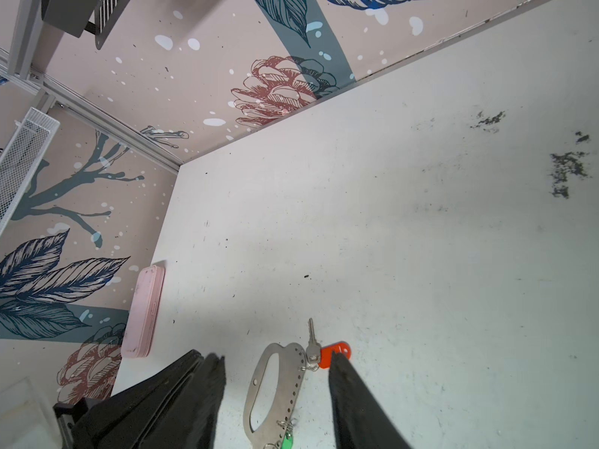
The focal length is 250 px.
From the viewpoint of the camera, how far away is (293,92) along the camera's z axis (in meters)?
0.55

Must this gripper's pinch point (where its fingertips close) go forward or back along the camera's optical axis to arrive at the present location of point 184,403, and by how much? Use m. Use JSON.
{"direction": "back", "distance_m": 0.028}

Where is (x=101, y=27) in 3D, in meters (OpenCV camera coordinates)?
(-0.265, -0.247, 0.309)

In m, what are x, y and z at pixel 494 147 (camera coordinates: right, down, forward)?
(0.223, -0.084, 0.314)

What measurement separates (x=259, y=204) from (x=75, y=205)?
1.717 feet

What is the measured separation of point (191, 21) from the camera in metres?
0.43

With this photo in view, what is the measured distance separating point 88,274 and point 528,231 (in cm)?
87.7

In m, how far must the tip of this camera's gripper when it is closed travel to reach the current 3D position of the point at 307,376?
0.29

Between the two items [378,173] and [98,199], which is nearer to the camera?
[378,173]

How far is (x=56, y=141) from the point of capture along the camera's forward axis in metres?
0.59

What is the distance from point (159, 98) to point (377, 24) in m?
0.51

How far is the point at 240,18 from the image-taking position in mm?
425

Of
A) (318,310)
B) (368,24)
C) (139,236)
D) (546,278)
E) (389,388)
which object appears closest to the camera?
(546,278)

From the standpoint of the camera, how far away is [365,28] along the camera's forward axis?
42.4 cm

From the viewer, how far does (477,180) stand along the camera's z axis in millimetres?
313

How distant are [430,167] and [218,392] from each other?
34.9 cm

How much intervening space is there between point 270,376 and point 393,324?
7.61 inches

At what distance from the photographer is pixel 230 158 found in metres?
0.64

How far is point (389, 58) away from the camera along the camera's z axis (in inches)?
18.07

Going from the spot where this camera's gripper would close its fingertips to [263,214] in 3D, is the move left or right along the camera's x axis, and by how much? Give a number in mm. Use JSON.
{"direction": "left", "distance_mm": 63}

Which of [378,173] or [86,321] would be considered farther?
[86,321]

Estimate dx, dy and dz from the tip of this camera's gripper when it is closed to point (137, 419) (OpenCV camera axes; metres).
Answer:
(-0.103, 0.079, 0.073)

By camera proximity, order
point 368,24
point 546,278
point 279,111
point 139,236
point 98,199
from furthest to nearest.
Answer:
point 139,236 > point 98,199 > point 279,111 > point 368,24 > point 546,278

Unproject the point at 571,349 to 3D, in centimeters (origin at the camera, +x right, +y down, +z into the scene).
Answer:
(22.3, 9.7, 23.3)

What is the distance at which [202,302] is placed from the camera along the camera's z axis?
0.51m

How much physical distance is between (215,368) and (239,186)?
51.9cm

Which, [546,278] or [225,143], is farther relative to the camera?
[225,143]
